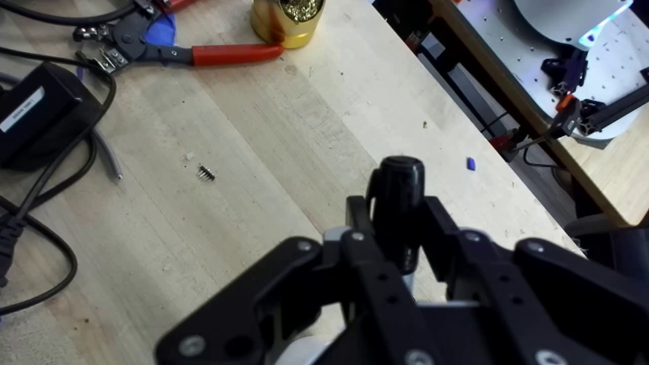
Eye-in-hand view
**How far from the camera would you say the cup at pixel (304, 351) is?
A. 29 cm
B. 16 cm
C. 9 cm**
A

**Point (135, 272) vs the marker at pixel (400, 203): is the first one farther from the camera?
A. No
B. Yes**
B

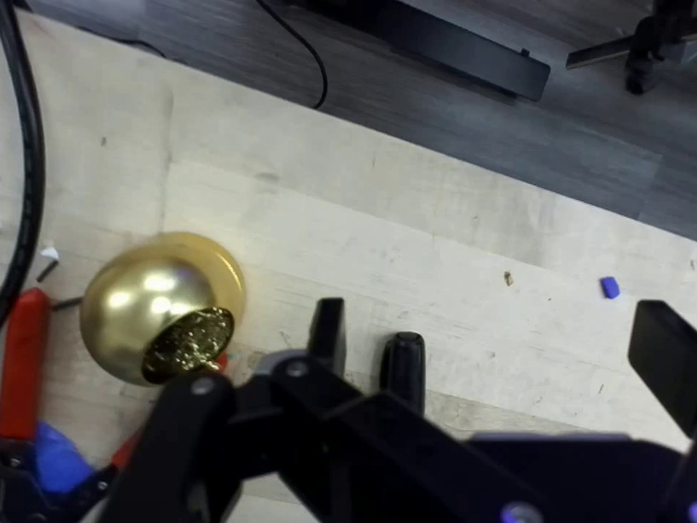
**How far from the camera would you say the glossy gold domed tip cleaner at pixel (144, 308) is?
A. 11 cm
B. 23 cm**
B

**Point (358, 267) vs point (537, 96): is the first one farther from the camera?
A. No
B. Yes**
A

